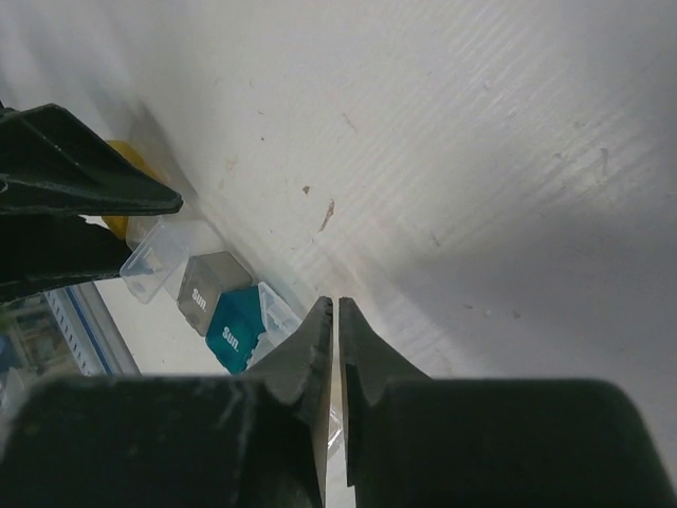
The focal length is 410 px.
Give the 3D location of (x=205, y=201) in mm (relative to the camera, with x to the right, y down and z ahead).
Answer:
(-76, -31, 232)

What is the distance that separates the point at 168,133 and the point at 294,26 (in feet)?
0.360

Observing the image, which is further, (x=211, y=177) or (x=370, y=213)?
(x=211, y=177)

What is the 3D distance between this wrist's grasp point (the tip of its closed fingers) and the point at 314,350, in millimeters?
56

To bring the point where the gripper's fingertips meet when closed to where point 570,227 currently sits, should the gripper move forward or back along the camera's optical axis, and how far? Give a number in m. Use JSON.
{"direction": "back", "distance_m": 0.024}

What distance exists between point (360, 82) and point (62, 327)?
424mm

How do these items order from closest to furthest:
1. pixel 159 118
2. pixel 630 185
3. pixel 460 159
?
1. pixel 630 185
2. pixel 460 159
3. pixel 159 118

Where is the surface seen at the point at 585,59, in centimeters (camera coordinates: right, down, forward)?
(6.9, -5.6, 11.5)

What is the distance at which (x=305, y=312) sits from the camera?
7.92 inches

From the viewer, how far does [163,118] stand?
0.242m

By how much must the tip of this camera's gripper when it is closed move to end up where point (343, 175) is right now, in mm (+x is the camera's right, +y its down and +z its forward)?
(3, -52, 23)

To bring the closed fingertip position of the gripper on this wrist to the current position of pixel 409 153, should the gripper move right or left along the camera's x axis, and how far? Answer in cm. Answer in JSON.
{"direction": "right", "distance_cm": 2.7}

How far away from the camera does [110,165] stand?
221mm

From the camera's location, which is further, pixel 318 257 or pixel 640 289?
pixel 318 257

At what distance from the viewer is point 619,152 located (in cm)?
11.4

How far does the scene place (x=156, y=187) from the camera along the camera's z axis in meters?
0.224

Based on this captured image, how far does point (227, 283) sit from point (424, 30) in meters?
0.142

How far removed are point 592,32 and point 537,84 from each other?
0.018m

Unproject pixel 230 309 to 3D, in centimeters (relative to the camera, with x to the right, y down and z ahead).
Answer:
(-5.4, 2.6, 20.2)

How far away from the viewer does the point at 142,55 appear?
24.4 centimetres

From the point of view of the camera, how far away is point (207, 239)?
23.3 cm

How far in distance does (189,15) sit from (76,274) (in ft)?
0.496

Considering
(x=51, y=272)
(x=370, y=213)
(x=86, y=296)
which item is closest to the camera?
(x=370, y=213)

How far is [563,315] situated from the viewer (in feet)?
0.430

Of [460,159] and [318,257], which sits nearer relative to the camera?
[460,159]

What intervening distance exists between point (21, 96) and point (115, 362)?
9.96 inches

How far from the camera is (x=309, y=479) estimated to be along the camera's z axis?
69 millimetres
